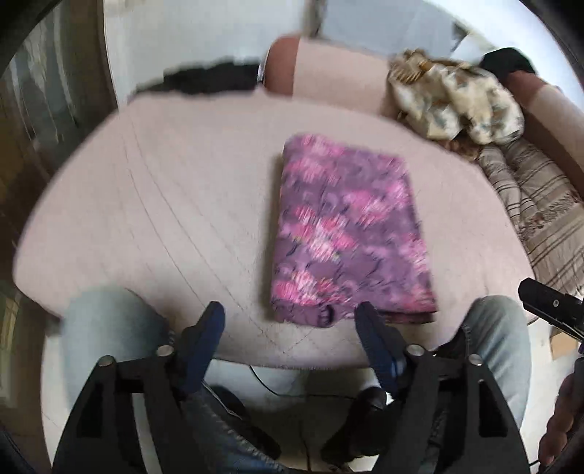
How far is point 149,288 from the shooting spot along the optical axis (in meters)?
0.229

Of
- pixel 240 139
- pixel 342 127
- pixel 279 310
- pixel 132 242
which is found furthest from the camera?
pixel 342 127

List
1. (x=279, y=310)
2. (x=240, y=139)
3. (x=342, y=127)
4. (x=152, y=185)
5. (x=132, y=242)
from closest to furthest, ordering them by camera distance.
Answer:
(x=279, y=310), (x=132, y=242), (x=152, y=185), (x=240, y=139), (x=342, y=127)

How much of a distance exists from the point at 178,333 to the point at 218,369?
1.399 ft

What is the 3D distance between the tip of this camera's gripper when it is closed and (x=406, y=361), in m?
0.077

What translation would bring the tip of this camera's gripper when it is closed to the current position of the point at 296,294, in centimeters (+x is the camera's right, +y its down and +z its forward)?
(0.6, 1.4, 8.7)

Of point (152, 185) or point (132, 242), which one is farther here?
point (152, 185)

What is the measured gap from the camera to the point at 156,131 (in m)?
0.434

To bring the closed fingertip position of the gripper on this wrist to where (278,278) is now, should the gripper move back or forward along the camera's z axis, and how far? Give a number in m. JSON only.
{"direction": "forward", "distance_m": 0.088}

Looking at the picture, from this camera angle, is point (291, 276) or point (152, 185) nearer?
point (291, 276)

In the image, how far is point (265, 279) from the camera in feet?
0.855

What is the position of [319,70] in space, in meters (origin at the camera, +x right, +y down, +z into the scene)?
(0.097, -0.582, 0.575)

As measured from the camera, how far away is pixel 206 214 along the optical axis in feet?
0.990

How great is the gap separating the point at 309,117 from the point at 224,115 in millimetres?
229

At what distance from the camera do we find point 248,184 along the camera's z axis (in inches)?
13.65

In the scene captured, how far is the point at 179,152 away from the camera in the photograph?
0.386 m

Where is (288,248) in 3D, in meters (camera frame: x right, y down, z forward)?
(-0.002, 0.003, 0.235)

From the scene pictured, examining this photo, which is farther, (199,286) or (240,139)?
(240,139)

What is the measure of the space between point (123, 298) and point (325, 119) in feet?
2.006

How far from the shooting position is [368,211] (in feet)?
0.949

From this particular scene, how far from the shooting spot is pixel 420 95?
0.532 m

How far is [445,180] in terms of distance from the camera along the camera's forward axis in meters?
0.467

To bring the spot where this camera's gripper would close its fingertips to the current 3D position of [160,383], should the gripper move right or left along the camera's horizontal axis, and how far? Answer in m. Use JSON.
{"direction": "left", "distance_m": 0.042}

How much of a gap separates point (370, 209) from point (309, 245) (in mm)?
112

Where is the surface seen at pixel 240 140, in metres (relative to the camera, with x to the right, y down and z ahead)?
(-0.103, -0.217, 0.425)

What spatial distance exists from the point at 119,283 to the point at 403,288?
355 mm

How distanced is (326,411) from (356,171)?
610 mm
